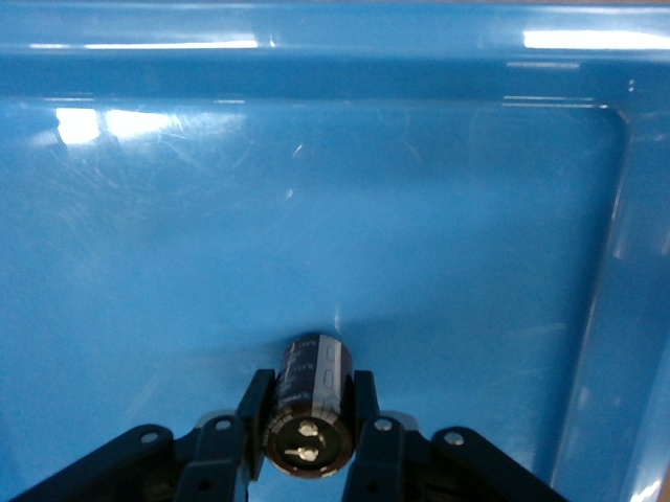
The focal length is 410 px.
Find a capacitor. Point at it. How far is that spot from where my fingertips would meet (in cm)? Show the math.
Where the fingertips would meet: pixel (312, 408), depth ~ 16.4 cm
Capacitor: pixel (308, 413), depth ~ 12.3 cm
Forward = object depth - fingertip depth = 12.3 - 16.4 = -4.1 cm
Right of the fingertips ~ 0.1 cm
Down from the fingertips ~ -1.4 cm
Distance = sqrt(forward**2 + right**2 + down**2) = sqrt((-4.1)**2 + 0.1**2 + (-1.4)**2) = 4.3 cm
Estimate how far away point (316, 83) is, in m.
0.131
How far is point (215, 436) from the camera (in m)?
0.112
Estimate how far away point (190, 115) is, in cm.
14.3
